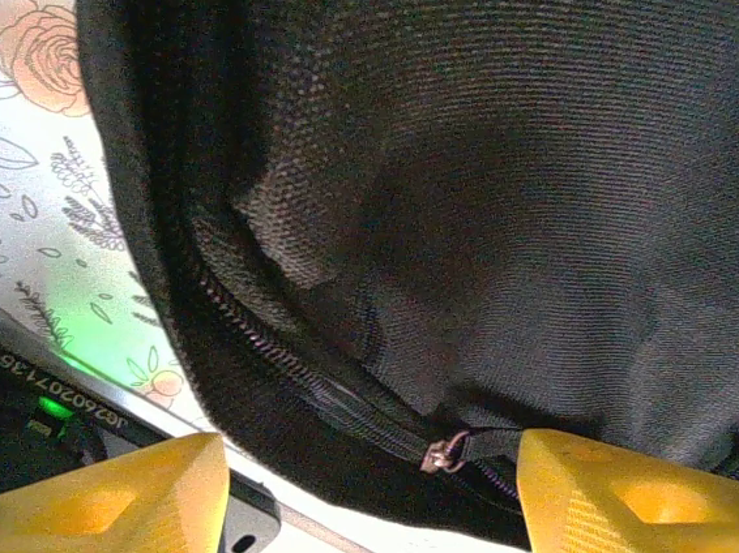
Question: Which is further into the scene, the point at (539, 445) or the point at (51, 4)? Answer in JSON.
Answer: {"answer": "point at (51, 4)"}

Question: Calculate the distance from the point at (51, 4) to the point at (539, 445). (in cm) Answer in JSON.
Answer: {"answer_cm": 15.1}

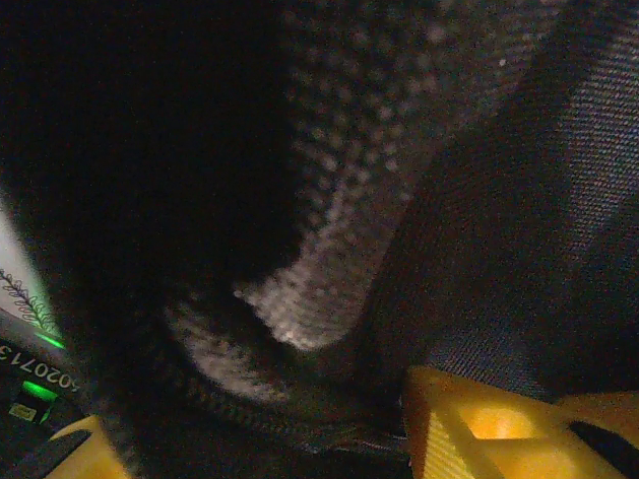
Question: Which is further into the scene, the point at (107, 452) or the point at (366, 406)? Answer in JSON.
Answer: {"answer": "point at (366, 406)"}

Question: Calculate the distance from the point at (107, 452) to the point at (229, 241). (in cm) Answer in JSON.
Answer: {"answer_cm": 4.0}

